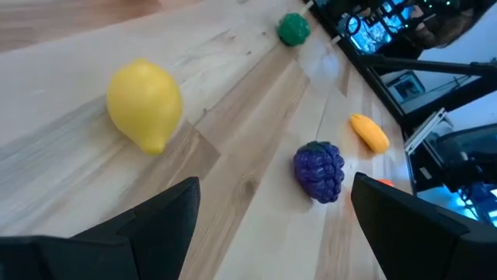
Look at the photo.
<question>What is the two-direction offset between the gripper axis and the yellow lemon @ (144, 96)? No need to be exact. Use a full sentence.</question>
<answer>To line the gripper up with the yellow lemon @ (144, 96) in its own frame, it should move 7 cm left and 3 cm up.</answer>
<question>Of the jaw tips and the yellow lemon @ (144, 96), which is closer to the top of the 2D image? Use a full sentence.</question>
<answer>The yellow lemon @ (144, 96) is closer to the top edge than the jaw tips.</answer>
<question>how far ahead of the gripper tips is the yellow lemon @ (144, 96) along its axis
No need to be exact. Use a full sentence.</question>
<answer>The gripper's remaining advance to be level with the yellow lemon @ (144, 96) is 4 cm.</answer>
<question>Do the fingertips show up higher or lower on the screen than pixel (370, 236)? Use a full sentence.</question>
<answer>In the photo, the fingertips appear higher than pixel (370, 236).</answer>
